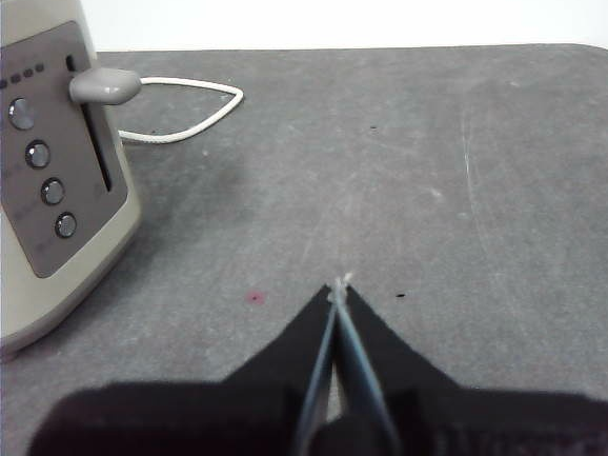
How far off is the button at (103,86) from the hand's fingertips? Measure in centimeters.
18.6
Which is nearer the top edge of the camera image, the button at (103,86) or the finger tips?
the button at (103,86)
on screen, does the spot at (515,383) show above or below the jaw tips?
below
